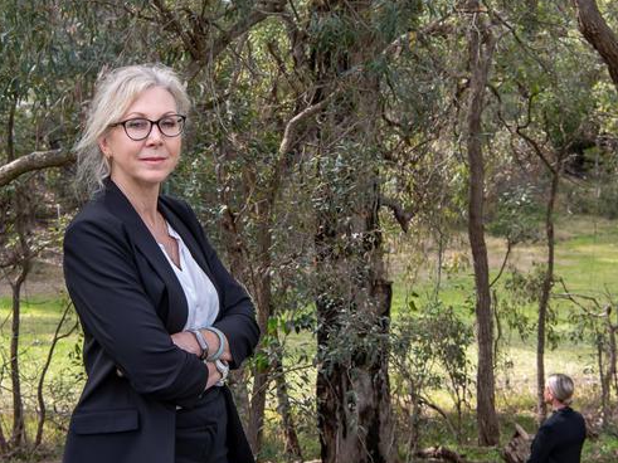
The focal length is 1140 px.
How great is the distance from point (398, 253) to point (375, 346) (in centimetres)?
209

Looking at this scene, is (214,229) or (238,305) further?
(214,229)

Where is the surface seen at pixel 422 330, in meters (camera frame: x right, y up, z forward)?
(0.77, -0.67, 7.75)

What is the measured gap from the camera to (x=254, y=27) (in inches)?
287

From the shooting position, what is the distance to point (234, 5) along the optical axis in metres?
5.66

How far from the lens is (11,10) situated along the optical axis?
523 cm

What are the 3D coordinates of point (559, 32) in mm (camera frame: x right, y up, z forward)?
(2347, 1869, 10789)

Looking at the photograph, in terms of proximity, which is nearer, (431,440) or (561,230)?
(431,440)

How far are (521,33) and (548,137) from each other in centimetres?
261

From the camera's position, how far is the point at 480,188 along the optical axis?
38.9ft

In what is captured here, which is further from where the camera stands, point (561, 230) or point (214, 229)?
point (561, 230)

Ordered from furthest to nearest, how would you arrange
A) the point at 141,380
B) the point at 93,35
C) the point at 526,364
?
the point at 526,364 > the point at 93,35 > the point at 141,380

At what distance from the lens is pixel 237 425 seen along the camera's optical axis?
3130mm

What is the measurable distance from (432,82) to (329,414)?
15.7ft

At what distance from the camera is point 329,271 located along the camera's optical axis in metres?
6.65

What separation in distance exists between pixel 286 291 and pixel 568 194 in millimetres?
14396

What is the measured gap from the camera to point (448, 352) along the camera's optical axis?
430 inches

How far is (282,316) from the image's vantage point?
22.2 feet

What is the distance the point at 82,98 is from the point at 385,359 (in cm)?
292

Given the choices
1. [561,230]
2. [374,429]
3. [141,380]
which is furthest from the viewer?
[561,230]

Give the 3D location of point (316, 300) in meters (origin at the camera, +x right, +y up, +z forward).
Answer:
(0.04, -0.40, 6.60)

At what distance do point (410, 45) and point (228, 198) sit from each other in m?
1.76

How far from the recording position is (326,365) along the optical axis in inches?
290
